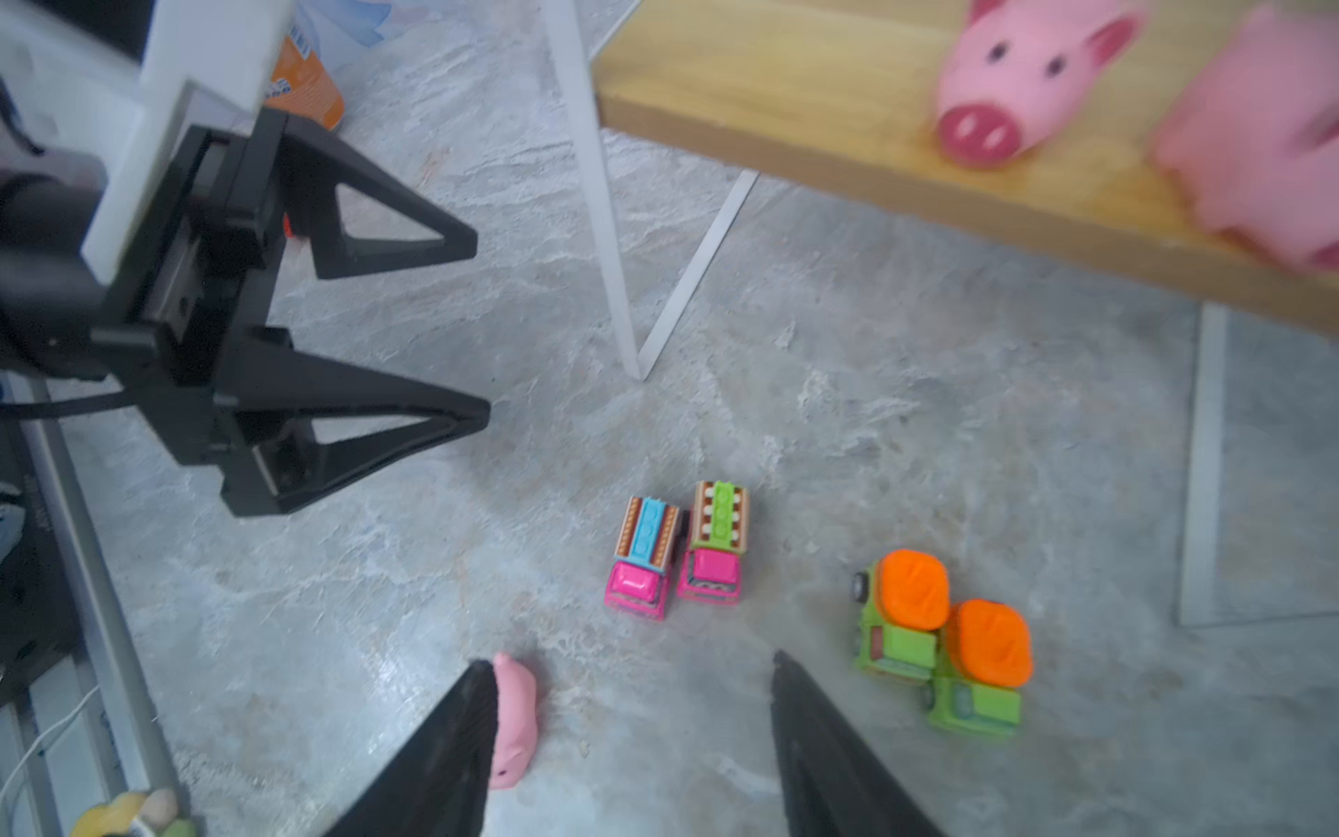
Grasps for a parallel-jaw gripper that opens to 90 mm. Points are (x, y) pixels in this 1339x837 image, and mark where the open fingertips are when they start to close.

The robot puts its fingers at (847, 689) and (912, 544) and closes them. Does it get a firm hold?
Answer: No

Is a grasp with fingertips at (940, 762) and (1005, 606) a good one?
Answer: Yes

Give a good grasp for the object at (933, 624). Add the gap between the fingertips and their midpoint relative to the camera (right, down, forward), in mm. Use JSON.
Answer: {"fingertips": [[845, 694], [981, 579]], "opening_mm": 83, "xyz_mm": [127, 92, 212]}

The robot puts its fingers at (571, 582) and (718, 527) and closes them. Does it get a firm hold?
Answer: No

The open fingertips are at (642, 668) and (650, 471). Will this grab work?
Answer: Yes

